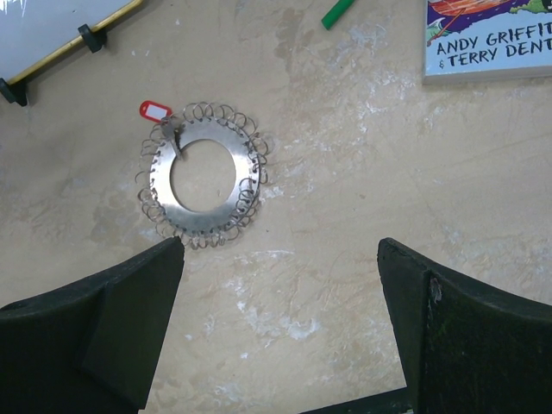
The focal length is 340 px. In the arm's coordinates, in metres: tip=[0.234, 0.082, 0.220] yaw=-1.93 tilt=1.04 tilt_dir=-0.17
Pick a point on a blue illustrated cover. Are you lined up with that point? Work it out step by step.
Blue illustrated cover: pixel (495, 38)
Where the gripper would land if lowered straight down: (343, 250)
Error right in the picture ≈ 0.143 m
Error up in the picture ≈ 0.186 m
Picture right, in the arm's axes = (cos(yaw), sin(yaw)) = (cos(-1.93), sin(-1.93)) = (-0.352, -0.936)
Picture up, in the arm's axes = (-sin(yaw), cos(yaw)) = (0.936, -0.352)
Move = error right × picture right + error up × picture up = 0.143 × (-0.352, -0.936) + 0.186 × (0.936, -0.352) = (0.124, -0.199) m
Target = tip + move = (0.234, 0.082) + (0.124, -0.199) = (0.358, -0.117) m
Length of the move = √(0.124² + (-0.199)²) = 0.234 m
Lined up (within 0.02 m)? 0.234 ≥ 0.02, so no
